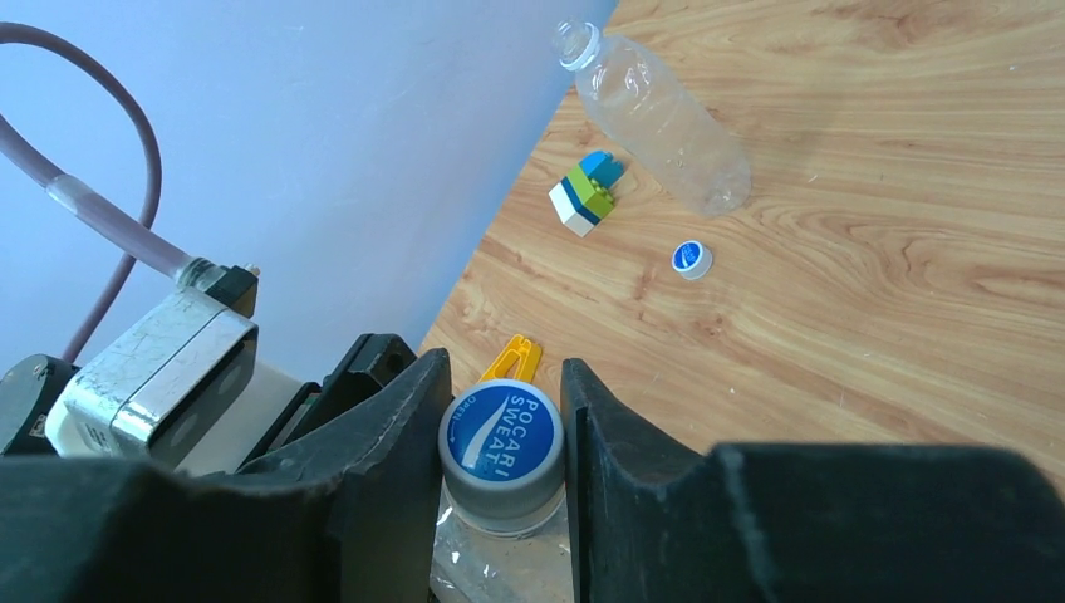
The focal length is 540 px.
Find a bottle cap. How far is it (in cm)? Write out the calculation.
Position in the image: (500, 426)
Endpoints: (498, 379), (503, 535)
Size in the image = √((503 − 498)² + (535 − 379)²) = 156 px
Actual size ≈ 3.5 cm
Distance from the camera = focal length × actual size / size in the image = 540 × 3.5 / 156 = 12.1 cm
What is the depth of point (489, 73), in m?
0.73
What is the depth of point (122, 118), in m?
0.55
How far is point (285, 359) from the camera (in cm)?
69.9
